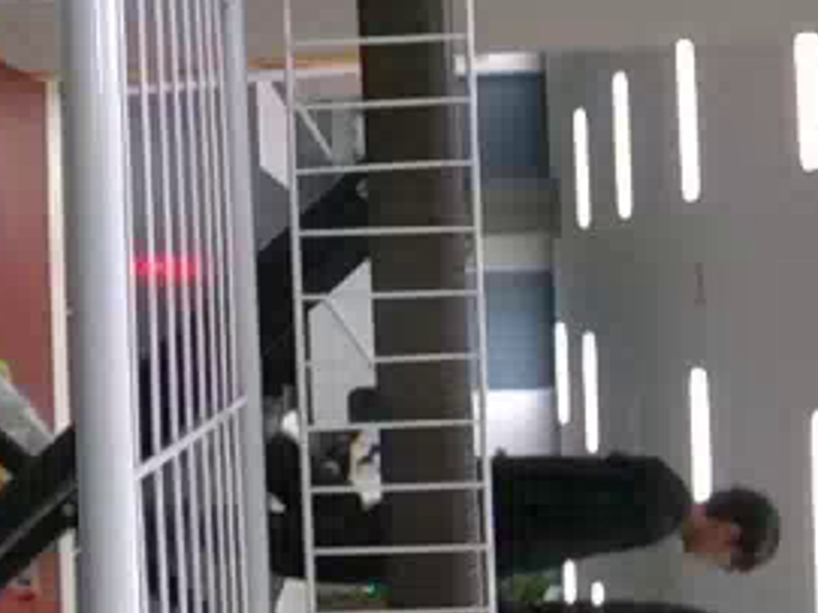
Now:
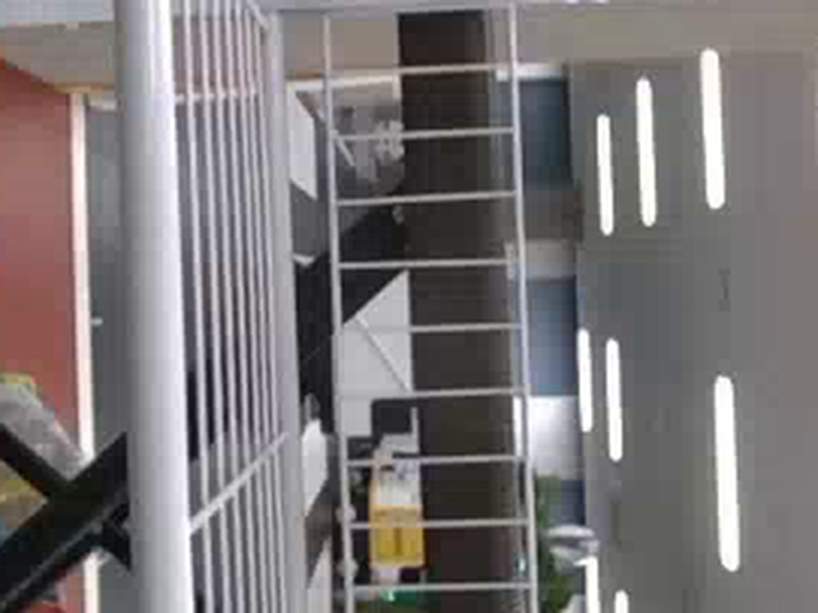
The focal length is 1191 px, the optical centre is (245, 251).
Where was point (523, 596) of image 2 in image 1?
[480, 558]
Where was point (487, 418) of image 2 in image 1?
[442, 382]
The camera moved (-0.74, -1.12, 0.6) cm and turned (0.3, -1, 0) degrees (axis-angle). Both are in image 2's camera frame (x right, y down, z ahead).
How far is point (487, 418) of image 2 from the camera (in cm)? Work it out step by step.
Match in image 1: (442, 382)
Lens distortion: small
Corrected for the turn = (442, 382) rotated by (-0.3, 1, 0) degrees = (464, 389)
Disparity in y = 389 - 418 = -29 px
Pixels from centre = 389 - 251 = 138 px
Depth = (focal length * move down - pixels from centre * move ahead) / disparity = (1191 * (-1.12) - 138 * 0.6) / (-29) = (-1333.92 - 82.8) / (-29) = -1416.72 / (-29) = 48.9 cm
